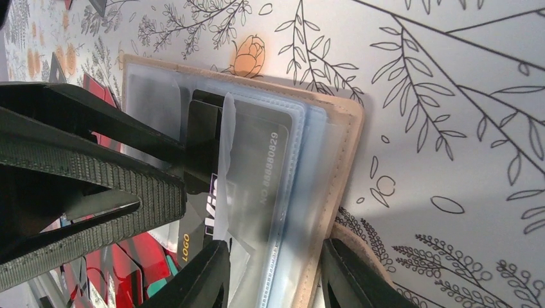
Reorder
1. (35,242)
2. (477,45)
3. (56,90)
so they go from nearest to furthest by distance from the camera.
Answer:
(477,45) → (35,242) → (56,90)

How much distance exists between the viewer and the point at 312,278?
0.099m

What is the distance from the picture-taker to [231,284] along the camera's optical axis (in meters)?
0.120

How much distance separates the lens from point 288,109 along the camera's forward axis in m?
0.093

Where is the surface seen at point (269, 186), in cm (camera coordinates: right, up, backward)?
(-0.1, -1.1, -10.1)

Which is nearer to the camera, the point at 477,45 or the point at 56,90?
the point at 477,45

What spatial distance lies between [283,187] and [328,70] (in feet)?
0.140

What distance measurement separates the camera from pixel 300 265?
0.100 m

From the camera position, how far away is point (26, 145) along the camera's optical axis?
0.080 metres

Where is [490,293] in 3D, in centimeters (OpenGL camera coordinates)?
(5.5, -3.5, -6.9)

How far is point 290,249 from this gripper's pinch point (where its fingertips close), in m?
0.007

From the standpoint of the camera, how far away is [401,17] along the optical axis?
7.6 centimetres

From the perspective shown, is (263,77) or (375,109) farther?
(263,77)

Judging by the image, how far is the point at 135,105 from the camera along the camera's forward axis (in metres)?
0.169

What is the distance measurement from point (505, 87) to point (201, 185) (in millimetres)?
109

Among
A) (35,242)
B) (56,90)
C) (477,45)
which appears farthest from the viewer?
(56,90)

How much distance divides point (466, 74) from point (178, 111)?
0.122m

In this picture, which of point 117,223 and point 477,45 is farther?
point 117,223

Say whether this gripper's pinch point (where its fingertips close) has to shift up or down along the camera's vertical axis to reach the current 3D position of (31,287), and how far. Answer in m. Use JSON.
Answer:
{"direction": "down", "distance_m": 0.231}

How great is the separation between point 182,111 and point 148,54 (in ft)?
0.191

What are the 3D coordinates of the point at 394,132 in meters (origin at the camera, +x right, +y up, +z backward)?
(0.035, 0.007, -0.080)

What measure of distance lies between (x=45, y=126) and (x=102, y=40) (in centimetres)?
16.1

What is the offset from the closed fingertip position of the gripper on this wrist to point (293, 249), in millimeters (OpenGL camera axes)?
(5, 0, -5)

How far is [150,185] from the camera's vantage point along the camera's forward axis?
96 millimetres

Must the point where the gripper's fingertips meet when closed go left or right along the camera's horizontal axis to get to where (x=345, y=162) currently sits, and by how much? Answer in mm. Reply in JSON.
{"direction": "right", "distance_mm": 21}

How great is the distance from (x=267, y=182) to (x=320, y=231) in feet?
0.083

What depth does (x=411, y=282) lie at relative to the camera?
81 mm
